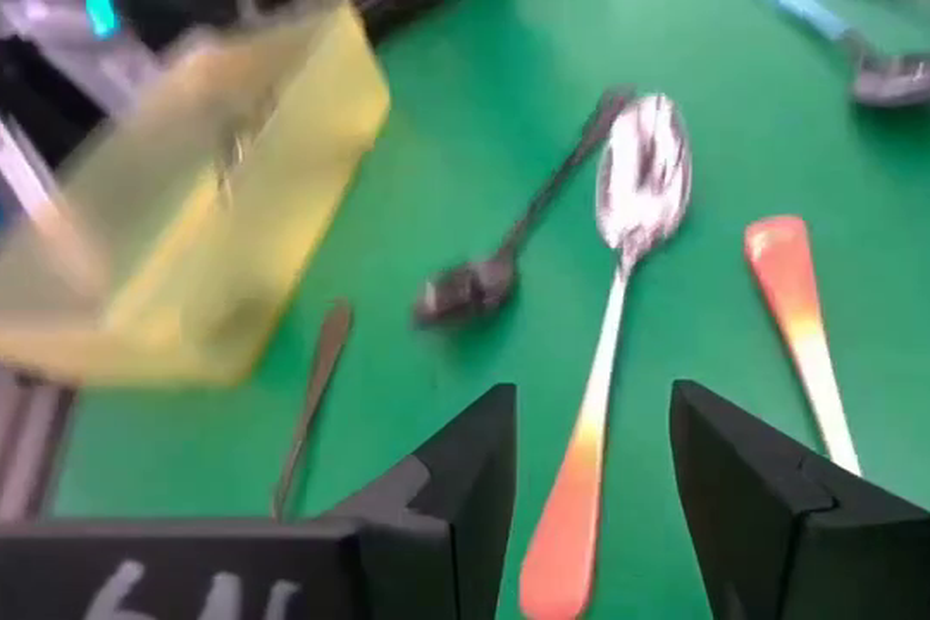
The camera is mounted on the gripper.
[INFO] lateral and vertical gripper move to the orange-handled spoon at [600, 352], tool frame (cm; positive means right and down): [+1.4, +3.1]
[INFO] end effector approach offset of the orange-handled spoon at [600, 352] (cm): 9.3
